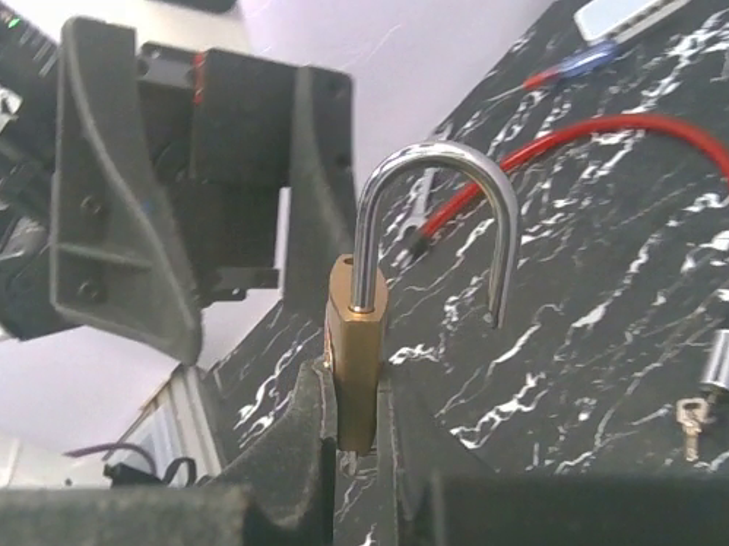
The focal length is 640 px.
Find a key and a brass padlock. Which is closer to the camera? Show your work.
Key: pixel (691, 406), depth ≈ 41.4 cm
Brass padlock: pixel (355, 314), depth ≈ 12.3 cm
Comparison: 12.3 < 41.4
Closer to the camera: brass padlock
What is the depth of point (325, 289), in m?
0.24
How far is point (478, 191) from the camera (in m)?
0.68
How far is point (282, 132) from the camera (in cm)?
25.7
